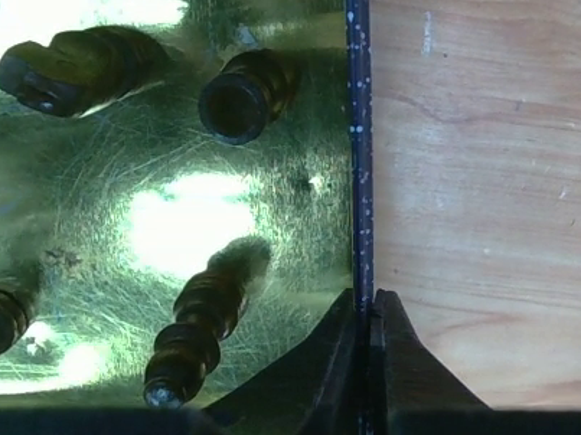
**Question:** Which one is less deep in the scene, the point at (x=345, y=317) or the point at (x=0, y=414)?
**Answer:** The point at (x=0, y=414).

**Question:** Give me the depth of the point at (x=339, y=169). No need to be exact.
**Answer:** About 17cm.

**Question:** Tell me how far into the scene the point at (x=154, y=255) sits, measured from the camera. No need to be exact.
**Answer:** About 18cm.

**Question:** What distance is the point at (x=352, y=156) from the camera at? No need to be exact.
**Answer:** About 16cm.

**Question:** The point at (x=352, y=156) is how far from the point at (x=156, y=189)? No need to be exact.
**Answer:** About 5cm.

**Question:** I want to know how far the point at (x=519, y=49) is from the camera. No need to be exact.
**Answer:** About 17cm.

